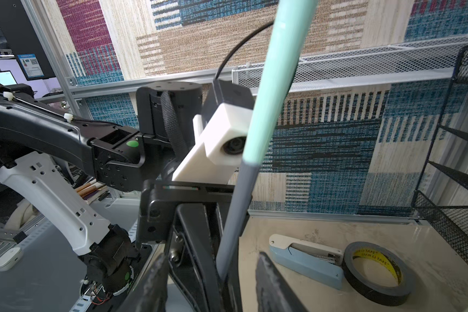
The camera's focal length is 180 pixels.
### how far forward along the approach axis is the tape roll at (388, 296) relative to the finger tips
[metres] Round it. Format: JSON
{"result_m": 0.13}

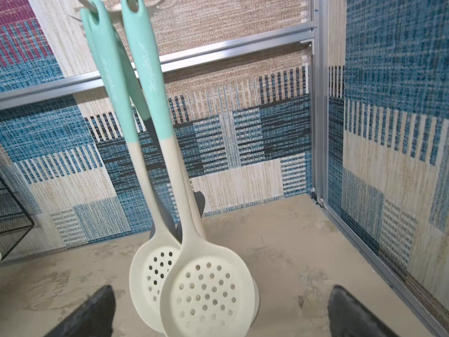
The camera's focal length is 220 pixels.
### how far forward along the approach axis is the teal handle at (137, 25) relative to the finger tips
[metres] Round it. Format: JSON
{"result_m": 0.14}

